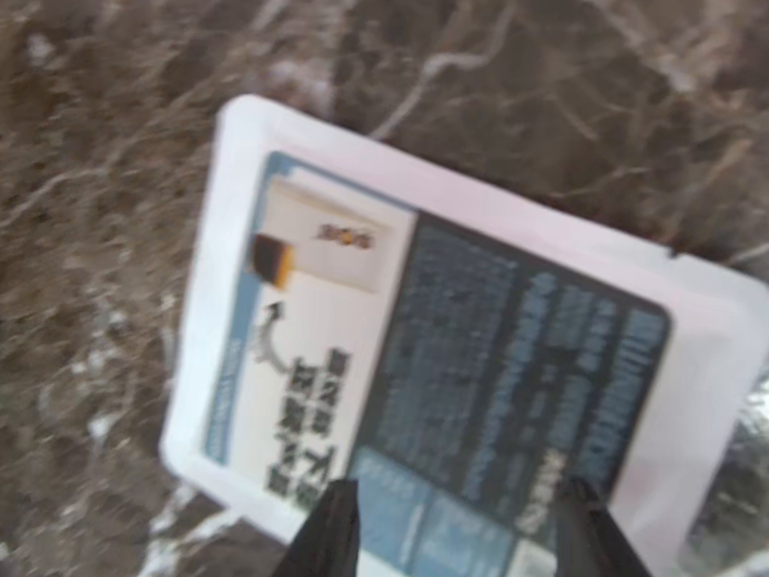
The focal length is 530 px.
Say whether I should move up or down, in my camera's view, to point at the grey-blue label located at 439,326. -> Up.
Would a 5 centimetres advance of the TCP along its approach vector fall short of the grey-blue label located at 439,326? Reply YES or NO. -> NO.
